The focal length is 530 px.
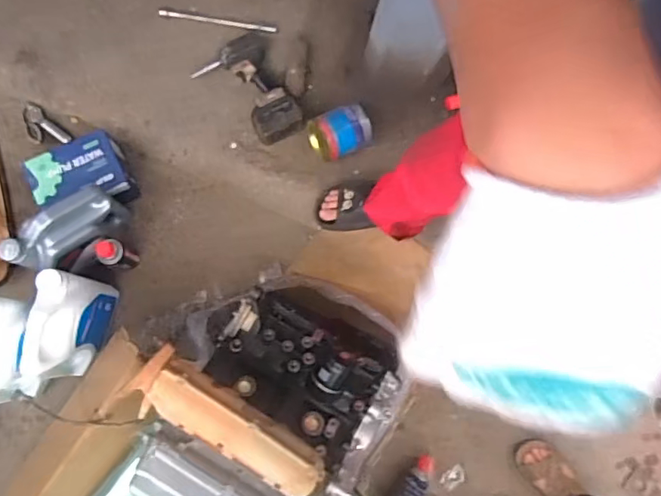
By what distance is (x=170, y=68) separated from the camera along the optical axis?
137.1cm

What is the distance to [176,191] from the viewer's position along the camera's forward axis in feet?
4.42

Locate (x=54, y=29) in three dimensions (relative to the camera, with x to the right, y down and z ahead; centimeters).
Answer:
(-73.9, -58.6, 137.1)

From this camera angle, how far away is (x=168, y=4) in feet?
4.54

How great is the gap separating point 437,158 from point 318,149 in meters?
0.48

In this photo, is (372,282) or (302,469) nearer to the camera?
(302,469)

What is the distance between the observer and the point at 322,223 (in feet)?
4.29

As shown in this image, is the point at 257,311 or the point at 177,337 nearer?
the point at 257,311

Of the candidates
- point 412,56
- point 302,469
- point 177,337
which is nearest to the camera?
point 302,469

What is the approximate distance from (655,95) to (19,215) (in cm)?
149.1

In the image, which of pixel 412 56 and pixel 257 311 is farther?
pixel 412 56

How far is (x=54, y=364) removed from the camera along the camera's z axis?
1.06 metres

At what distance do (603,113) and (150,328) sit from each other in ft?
4.11

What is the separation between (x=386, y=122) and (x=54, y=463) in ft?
3.62

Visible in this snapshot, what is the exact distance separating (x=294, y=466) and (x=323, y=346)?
0.26 m

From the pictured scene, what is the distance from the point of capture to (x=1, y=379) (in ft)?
3.40

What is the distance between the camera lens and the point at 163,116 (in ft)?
4.48

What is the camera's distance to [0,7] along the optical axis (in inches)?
54.46

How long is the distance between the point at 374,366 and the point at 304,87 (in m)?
0.73

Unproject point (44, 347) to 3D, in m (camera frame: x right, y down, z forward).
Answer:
(-0.583, 0.202, 1.041)

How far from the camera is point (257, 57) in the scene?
52.38 inches

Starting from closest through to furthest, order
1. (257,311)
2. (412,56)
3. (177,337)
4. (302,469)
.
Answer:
(302,469), (257,311), (412,56), (177,337)

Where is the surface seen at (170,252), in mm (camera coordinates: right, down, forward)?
(-414, 13, 1339)
